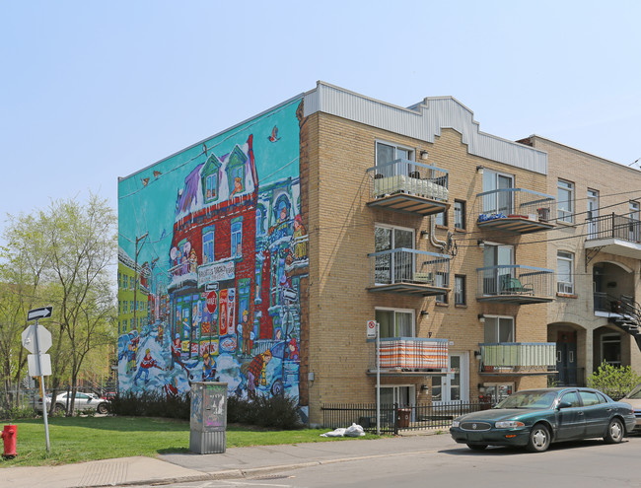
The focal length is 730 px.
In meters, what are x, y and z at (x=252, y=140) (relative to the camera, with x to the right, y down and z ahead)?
(-2.49, -3.82, 27.02)

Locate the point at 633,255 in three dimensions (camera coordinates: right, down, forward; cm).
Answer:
(1498, 57, 3506)

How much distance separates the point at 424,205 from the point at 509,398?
8721 millimetres

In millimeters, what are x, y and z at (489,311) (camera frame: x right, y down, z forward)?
(6475, 2567, 28062)

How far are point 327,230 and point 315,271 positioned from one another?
140 cm

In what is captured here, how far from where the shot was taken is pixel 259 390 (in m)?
24.9

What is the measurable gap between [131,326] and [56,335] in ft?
12.1

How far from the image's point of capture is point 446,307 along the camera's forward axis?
26.5 metres

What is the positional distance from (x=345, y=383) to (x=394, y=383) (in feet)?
6.58

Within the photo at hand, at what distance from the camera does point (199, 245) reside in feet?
96.4

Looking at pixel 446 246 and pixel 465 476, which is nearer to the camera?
pixel 465 476

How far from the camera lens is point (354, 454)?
16219 millimetres

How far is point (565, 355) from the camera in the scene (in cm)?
3403

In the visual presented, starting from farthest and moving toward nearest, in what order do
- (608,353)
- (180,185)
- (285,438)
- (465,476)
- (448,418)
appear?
1. (608,353)
2. (180,185)
3. (448,418)
4. (285,438)
5. (465,476)

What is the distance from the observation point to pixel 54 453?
14883 mm

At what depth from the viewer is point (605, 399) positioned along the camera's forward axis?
17.8 m

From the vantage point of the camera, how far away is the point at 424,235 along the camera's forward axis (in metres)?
26.1

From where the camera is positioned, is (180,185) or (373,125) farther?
(180,185)

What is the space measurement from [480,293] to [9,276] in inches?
876

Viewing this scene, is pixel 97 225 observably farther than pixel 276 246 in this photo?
Yes

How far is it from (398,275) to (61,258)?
17.0 meters

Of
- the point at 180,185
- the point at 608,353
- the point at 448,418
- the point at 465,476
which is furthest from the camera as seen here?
the point at 608,353

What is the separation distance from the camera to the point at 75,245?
33.4 meters
